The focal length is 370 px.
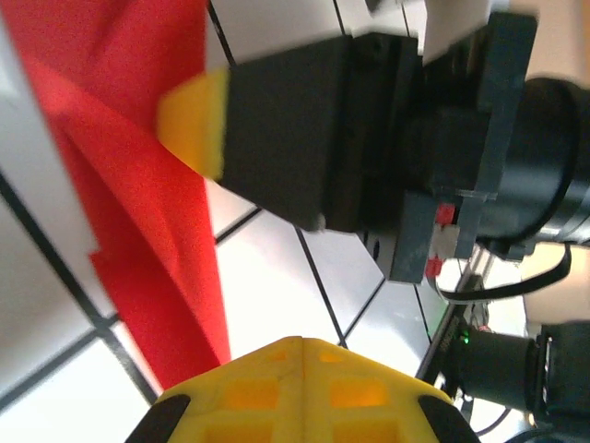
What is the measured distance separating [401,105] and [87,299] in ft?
0.379

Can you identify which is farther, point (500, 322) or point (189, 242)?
point (500, 322)

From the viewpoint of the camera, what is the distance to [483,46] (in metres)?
0.083

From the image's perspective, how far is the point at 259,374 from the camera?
72 millimetres

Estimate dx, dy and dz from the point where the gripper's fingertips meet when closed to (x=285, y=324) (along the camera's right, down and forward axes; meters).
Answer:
(-0.005, 0.017, 0.090)

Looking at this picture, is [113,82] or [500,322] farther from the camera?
[500,322]

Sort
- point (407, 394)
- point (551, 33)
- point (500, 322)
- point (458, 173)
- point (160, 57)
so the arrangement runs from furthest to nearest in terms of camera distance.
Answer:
point (500, 322)
point (551, 33)
point (160, 57)
point (458, 173)
point (407, 394)

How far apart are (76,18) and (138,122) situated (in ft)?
0.114

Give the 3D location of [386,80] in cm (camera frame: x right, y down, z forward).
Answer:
(2.8, -4.3, 10.9)

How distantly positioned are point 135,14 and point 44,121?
0.165ft

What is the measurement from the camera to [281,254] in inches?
7.20

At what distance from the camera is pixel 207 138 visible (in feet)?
0.363

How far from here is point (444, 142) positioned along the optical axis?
8.6 centimetres

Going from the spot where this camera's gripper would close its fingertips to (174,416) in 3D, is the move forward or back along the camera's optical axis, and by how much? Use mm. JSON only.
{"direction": "back", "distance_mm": 35}

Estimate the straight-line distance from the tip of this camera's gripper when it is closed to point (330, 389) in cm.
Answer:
2.6

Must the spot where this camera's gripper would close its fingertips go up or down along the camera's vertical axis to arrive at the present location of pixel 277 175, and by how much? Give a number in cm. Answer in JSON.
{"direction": "up", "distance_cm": 4.9}

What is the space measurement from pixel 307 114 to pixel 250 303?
0.309 ft

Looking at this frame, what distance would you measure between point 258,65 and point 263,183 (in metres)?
0.034

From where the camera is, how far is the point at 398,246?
0.309ft

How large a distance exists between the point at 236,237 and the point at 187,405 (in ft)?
0.339

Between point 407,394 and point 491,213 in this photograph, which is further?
point 491,213

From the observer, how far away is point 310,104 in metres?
0.106

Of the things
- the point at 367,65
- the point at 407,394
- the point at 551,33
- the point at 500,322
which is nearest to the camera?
the point at 407,394

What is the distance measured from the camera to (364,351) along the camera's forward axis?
0.784ft

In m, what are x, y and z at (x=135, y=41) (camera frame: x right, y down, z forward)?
(-0.055, -0.064, 0.127)

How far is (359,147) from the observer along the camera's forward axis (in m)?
0.113

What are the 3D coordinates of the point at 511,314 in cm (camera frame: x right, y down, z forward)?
(33.3, 13.8, 55.2)
